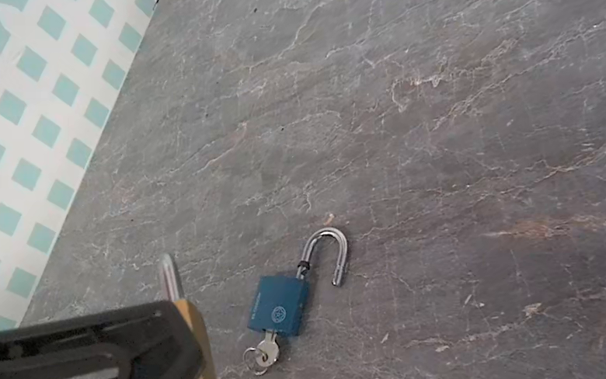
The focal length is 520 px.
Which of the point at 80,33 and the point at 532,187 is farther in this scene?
the point at 80,33

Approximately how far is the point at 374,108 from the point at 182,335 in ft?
1.006

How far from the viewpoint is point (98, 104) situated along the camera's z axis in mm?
731

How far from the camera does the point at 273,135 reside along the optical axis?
439 mm

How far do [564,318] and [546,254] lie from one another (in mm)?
32

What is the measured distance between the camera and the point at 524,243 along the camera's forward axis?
27.6cm

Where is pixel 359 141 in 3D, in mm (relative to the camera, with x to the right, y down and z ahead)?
(37, -29, 377)

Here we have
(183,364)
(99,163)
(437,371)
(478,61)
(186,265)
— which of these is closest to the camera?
(183,364)

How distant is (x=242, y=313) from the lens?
1.200ft

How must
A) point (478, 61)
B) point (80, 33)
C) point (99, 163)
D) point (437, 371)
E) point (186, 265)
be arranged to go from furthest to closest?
point (80, 33)
point (99, 163)
point (186, 265)
point (478, 61)
point (437, 371)

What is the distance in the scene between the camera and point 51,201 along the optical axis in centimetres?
67.3

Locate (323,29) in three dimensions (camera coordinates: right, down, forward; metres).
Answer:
(0.014, -0.123, 0.464)

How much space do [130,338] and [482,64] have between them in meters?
0.304

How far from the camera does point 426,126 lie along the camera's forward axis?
0.350 meters

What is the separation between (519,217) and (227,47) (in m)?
0.361

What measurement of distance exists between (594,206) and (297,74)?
26.1cm

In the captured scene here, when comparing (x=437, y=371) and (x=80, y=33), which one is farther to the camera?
(x=80, y=33)

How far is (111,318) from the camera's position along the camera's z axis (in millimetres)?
98

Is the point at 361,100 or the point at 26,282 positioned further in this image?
the point at 26,282

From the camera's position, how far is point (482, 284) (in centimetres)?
27.7

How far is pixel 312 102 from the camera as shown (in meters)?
0.428

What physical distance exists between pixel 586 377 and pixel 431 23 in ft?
0.806

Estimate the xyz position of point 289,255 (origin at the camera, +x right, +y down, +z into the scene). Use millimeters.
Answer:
(-11, 45, 367)
